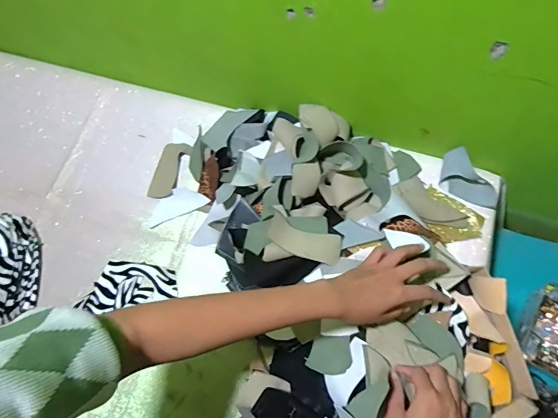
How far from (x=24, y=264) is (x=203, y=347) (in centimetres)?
45.0

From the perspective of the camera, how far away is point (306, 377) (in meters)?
0.520

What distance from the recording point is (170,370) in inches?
24.14

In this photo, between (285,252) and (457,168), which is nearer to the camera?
(285,252)

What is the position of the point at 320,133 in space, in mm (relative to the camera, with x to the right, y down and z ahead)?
(69, -126, 653)

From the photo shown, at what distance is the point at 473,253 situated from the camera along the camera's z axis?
65.1cm

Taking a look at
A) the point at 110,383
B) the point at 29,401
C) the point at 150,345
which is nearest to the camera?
the point at 29,401

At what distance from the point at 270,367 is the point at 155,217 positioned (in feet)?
1.106

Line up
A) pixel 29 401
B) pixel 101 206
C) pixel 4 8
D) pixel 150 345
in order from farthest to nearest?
pixel 4 8, pixel 101 206, pixel 150 345, pixel 29 401

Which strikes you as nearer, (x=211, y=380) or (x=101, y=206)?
(x=211, y=380)

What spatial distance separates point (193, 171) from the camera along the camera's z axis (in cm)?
72.8

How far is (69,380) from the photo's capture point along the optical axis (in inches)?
11.20

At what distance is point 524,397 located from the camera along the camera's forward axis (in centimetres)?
47.6

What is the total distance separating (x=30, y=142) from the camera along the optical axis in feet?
2.612

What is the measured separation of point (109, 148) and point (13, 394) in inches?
23.33

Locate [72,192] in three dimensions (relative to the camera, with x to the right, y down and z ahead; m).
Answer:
(-0.383, -0.031, 0.737)

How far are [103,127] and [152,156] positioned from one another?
124 millimetres

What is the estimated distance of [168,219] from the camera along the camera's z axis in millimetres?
704

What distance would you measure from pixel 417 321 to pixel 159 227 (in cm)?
45.3

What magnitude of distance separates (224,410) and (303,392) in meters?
0.165

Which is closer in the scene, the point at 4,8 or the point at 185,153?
the point at 185,153

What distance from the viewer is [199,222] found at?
0.705 metres

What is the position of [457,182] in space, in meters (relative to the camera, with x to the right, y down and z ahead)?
(0.316, -0.048, 0.687)
